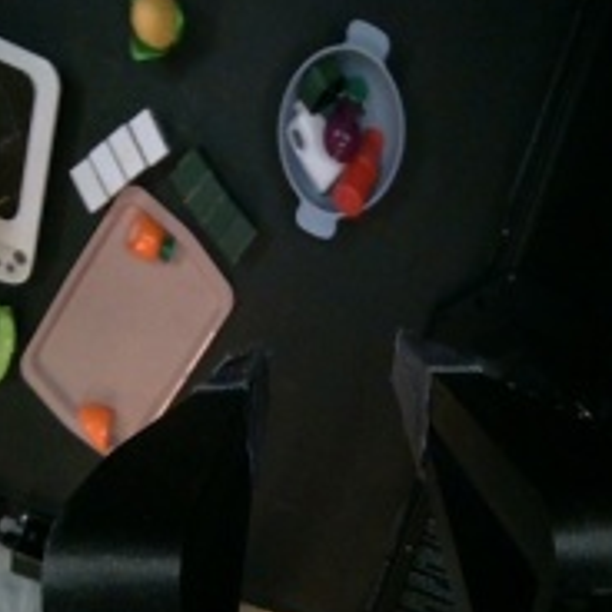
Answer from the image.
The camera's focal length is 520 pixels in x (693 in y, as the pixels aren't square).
distance camera the spot at pixel (553, 181)
Answer in centimetres.
55.7
Report the point-to-point distance between the spot at pixel (570, 603) and the spot at pixel (197, 217). Answer in centimetres.
48.6
which one closer to camera, the spot at pixel (181, 61) or the spot at pixel (570, 603)?
spot at pixel (570, 603)
I need to know which of the spot at pixel (197, 217) and the spot at pixel (374, 470) is farther from the camera.
spot at pixel (374, 470)
Of the spot at pixel (291, 14) and the spot at pixel (340, 473), which is a longer way from the camera?
spot at pixel (340, 473)
Length of the straight line joining the spot at pixel (340, 473) and the spot at pixel (553, 181)? Answer in centimetres.
34.6
